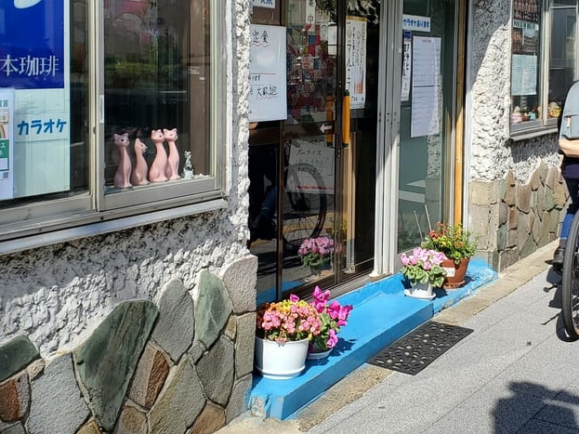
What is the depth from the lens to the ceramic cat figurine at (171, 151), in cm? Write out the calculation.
Opposite edges: (170, 129), (173, 180)
Real span parallel to the image plane ≈ 25.8 cm
Span in the image = sqrt((173 - 170)^2 + (180 - 129)^2) = 51 px
Focal length ≈ 840 px
Distance = focal length * real span / span in the image = 840 * 25.8 / 51 = 424.9 cm
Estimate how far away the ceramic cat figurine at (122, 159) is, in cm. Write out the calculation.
Opposite edges: (122, 131), (123, 189)
Real span parallel to the image plane ≈ 27.5 cm
Span in the image = sqrt((123 - 122)^2 + (189 - 131)^2) = 58 px
Distance = focal length * real span / span in the image = 840 * 27.5 / 58 = 398.3 cm
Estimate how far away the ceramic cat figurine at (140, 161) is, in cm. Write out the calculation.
Opposite edges: (139, 138), (139, 185)
Real span parallel to the image plane ≈ 23.0 cm
Span in the image = 185 - 138 = 47 px
Distance = focal length * real span / span in the image = 840 * 23.0 / 47 = 411.1 cm
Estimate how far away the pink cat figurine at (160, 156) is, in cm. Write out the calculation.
Opposite edges: (157, 129), (157, 182)
Real span parallel to the image plane ≈ 26.4 cm
Span in the image = 182 - 129 = 53 px
Distance = focal length * real span / span in the image = 840 * 26.4 / 53 = 418.4 cm
